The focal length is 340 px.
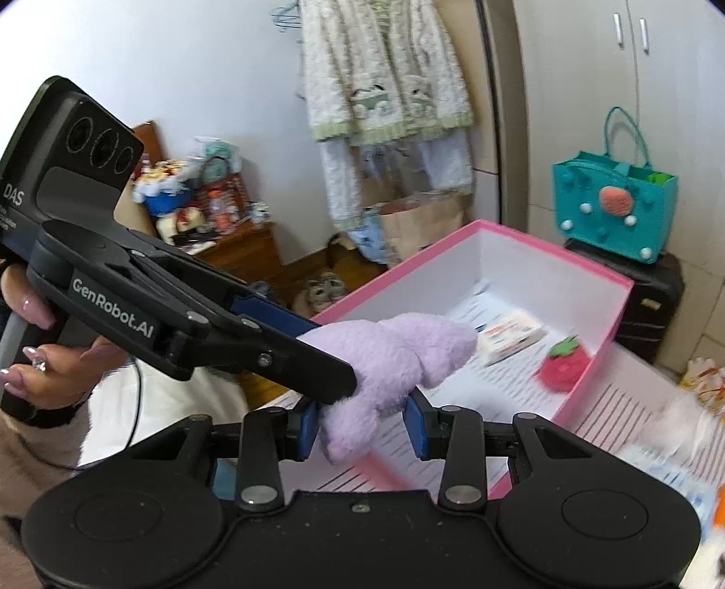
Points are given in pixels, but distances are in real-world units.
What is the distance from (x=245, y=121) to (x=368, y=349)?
1531mm

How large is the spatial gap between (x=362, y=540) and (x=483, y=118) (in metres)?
1.331

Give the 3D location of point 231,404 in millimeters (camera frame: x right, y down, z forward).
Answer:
(-381, 313, 912)

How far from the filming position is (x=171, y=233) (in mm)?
1207

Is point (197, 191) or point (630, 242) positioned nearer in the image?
point (630, 242)

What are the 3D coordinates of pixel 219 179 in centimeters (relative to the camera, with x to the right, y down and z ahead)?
(-59.9, -49.5, 131.6)

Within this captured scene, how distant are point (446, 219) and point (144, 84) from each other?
139.3 cm

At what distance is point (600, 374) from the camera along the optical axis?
1.030 ft

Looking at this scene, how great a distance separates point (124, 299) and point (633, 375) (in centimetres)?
44.7

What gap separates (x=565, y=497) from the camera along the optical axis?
0.151 ft

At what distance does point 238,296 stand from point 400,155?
4.956 ft

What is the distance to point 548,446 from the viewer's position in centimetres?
7.5

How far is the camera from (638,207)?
577mm

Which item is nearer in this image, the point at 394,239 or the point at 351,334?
the point at 351,334

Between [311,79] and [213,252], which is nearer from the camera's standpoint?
[311,79]

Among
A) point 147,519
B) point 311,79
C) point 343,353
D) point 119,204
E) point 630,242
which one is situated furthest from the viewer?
point 119,204

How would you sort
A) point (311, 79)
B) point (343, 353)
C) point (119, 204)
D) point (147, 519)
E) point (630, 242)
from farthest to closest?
point (119, 204), point (311, 79), point (630, 242), point (343, 353), point (147, 519)

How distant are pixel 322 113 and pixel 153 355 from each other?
100.9 cm

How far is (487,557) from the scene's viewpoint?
0.123ft

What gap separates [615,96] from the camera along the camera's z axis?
606 millimetres

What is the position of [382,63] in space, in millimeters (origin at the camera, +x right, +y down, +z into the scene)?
(63, -721, 897)

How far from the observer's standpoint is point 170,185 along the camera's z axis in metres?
1.118

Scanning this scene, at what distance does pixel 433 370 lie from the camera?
0.156 m
